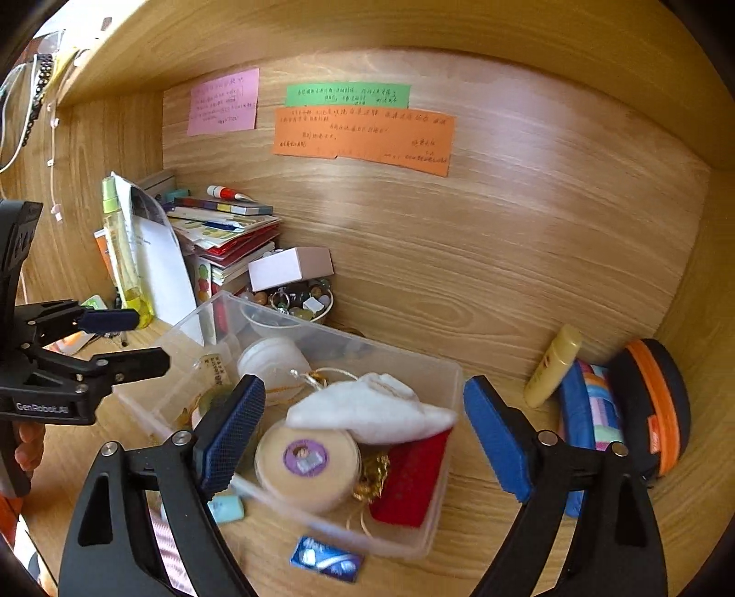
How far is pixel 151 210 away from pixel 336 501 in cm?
32.1

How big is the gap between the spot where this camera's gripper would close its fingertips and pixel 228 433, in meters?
0.07

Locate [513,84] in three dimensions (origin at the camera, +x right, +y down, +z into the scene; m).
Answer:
(0.139, -0.204, 0.173)

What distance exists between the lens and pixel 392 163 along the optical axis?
26.3 centimetres

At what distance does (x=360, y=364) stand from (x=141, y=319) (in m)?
0.33

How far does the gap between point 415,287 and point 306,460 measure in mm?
224

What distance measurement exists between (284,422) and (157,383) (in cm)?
14.1

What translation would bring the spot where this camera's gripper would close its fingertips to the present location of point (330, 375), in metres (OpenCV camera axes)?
(-0.035, 0.036, 0.159)

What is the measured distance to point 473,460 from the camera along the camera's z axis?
0.742 feet

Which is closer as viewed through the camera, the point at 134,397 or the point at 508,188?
the point at 134,397

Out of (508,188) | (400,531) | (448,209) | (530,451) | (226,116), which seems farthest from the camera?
(226,116)

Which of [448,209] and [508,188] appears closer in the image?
[508,188]

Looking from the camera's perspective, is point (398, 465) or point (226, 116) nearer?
point (398, 465)

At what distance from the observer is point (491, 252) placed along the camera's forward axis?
26.9 cm

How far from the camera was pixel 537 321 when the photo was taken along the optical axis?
0.28 metres

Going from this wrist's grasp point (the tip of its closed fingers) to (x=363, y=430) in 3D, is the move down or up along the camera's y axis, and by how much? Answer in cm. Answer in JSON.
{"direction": "down", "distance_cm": 4.2}

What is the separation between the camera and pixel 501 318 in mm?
298

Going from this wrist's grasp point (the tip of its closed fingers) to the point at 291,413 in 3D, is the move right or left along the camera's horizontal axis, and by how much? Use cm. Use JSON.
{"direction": "left", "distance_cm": 4.9}

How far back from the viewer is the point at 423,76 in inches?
7.92

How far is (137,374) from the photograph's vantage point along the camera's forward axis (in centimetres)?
12.1

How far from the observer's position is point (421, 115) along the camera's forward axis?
0.739 feet

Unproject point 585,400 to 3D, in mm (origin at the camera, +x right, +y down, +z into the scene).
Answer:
(221, 94, 205)

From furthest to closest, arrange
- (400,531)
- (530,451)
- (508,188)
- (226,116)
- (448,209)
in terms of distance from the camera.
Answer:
(226,116), (448,209), (508,188), (400,531), (530,451)

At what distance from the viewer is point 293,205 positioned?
32.8 cm

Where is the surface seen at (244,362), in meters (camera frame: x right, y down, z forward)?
(-0.105, 0.050, 0.234)

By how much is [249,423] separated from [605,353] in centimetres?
38.4

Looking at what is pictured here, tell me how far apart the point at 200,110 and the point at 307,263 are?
0.30m
